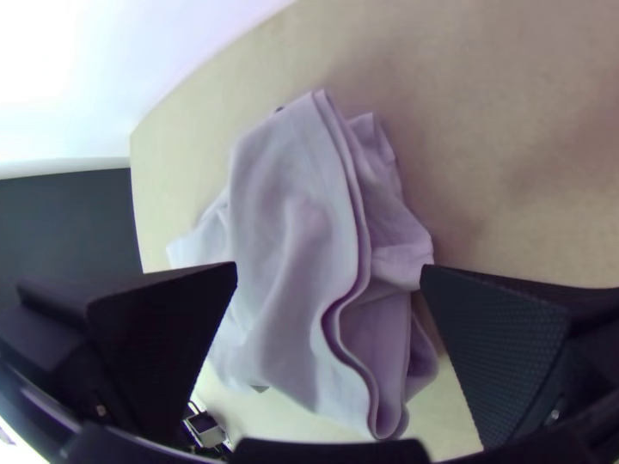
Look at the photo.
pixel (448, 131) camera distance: 13.0cm
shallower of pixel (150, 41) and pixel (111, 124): pixel (150, 41)
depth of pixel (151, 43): 23.6cm
